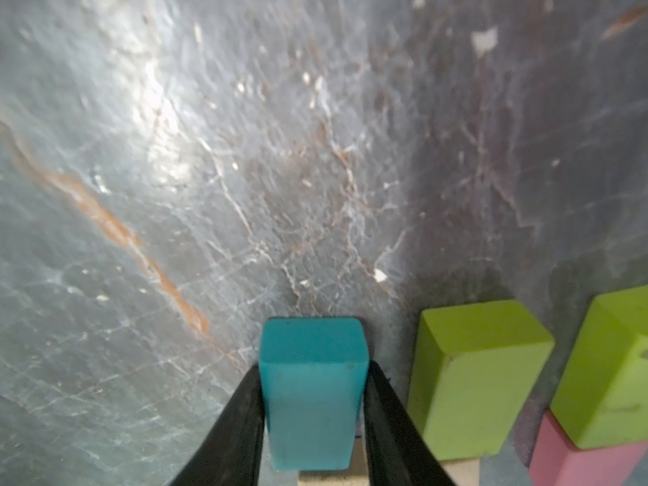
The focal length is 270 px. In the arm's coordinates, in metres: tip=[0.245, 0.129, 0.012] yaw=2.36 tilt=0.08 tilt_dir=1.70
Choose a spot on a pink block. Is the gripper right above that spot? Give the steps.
Pink block: pixel (585, 457)
Spot straight below the gripper: (312, 390)
Offset right in the picture ≈ 0.105 m
Offset up in the picture ≈ -0.029 m
Picture right, in the arm's axes = (cos(yaw), sin(yaw)) = (cos(2.36), sin(2.36)) = (-0.710, 0.704)
Picture up, in the arm's axes = (-sin(yaw), cos(yaw)) = (-0.704, -0.710)
Move = offset right · picture right + offset up · picture up = 0.105 · (-0.710, 0.704) + (-0.029) · (-0.704, -0.710) = (-0.054, 0.095) m
New position = tip + move = (0.245, 0.129) + (-0.054, 0.095) = (0.191, 0.224) m
Length of the move = √((-0.054)² + 0.095²) = 0.109 m
Lined up (within 0.02 m)? 0.109 ≥ 0.02, so no
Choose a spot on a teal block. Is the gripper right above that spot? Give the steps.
Teal block: pixel (310, 404)
Spot straight below the gripper: (312, 390)
Offset right in the picture ≈ -0.001 m
Offset up in the picture ≈ 0.009 m (measured parallel to the ground, though from here the point appears below the landing spot)
Picture right, in the arm's axes = (cos(yaw), sin(yaw)) = (cos(2.36), sin(2.36)) = (-0.710, 0.704)
Picture up, in the arm's axes = (-sin(yaw), cos(yaw)) = (-0.704, -0.710)
Move = offset right · picture right + offset up · picture up = -0.001 · (-0.710, 0.704) + 0.009 · (-0.704, -0.710) = (-0.006, -0.007) m
New position = tip + move = (0.245, 0.129) + (-0.006, -0.007) = (0.239, 0.122) m
Length of the move = √((-0.006)² + (-0.007)²) = 0.009 m
Lined up (within 0.02 m)? 0.009 < 0.02, so yes
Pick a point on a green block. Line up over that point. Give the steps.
Green block: pixel (475, 379)
Spot straight below the gripper: (312, 390)
Offset right in the picture ≈ 0.045 m
Offset up in the picture ≈ 0.022 m
Picture right, in the arm's axes = (cos(yaw), sin(yaw)) = (cos(2.36), sin(2.36)) = (-0.710, 0.704)
Picture up, in the arm's axes = (-sin(yaw), cos(yaw)) = (-0.704, -0.710)
Move = offset right · picture right + offset up · picture up = 0.045 · (-0.710, 0.704) + 0.022 · (-0.704, -0.710) = (-0.047, 0.016) m
New position = tip + move = (0.245, 0.129) + (-0.047, 0.016) = (0.198, 0.145) m
Length of the move = √((-0.047)² + 0.016²) = 0.050 m
Lined up already (within 0.02 m)? 0.050 ≥ 0.02, so no
